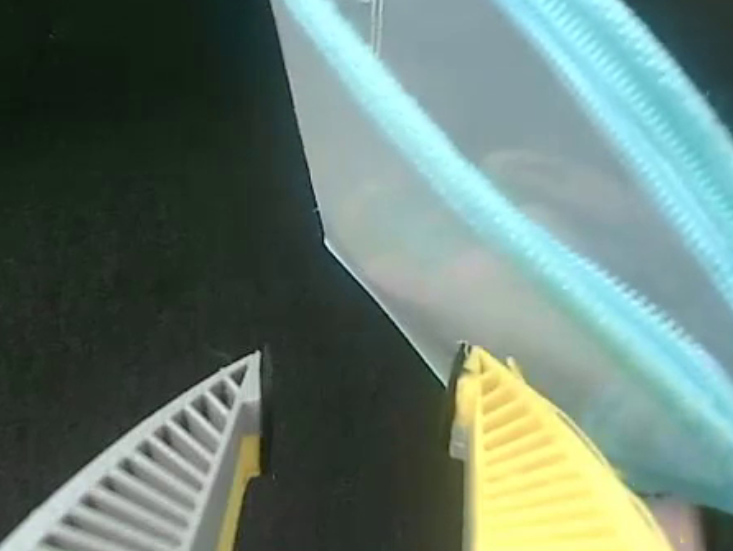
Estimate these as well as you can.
- How far are pixel (x=89, y=18) and pixel (x=199, y=467) from each other, in millimetres? Answer in a sentence.
- It comes to 307 millimeters.
- So how far away from us is pixel (x=161, y=295) in this picture, in millimetres? Answer in a sentence.
- It's roughly 313 millimeters from the lens.
- Next, the distance between pixel (x=697, y=32) and pixel (x=86, y=45). (Unit: millimetres) Tell me briefly.
- Roughly 299 millimeters.
- please estimate depth for pixel (x=158, y=395)
(Unit: millimetres) Answer in a sentence.
- I'd say 299 millimeters.
- Please determine how far apart pixel (x=623, y=546) and pixel (x=161, y=295) are. (Unit: millimetres) Answer in a sentence.
- It comes to 255 millimeters.
- What's the z-distance of pixel (x=89, y=18) from the camera, in millimetres? Tell me briefly.
- Looks like 353 millimeters.
- Where along the depth axis is pixel (x=623, y=546), counting from the camera, in millimetres? Tell me briefly.
- 86 millimeters from the camera.
